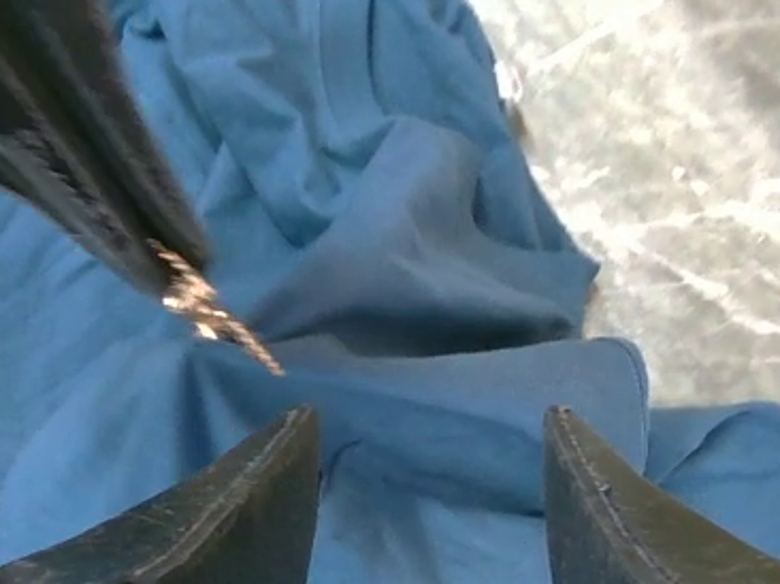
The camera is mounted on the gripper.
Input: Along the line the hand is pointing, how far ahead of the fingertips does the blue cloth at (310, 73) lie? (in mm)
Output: 198 millimeters ahead.
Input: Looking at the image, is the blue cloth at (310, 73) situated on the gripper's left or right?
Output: Left for the blue cloth at (310, 73).
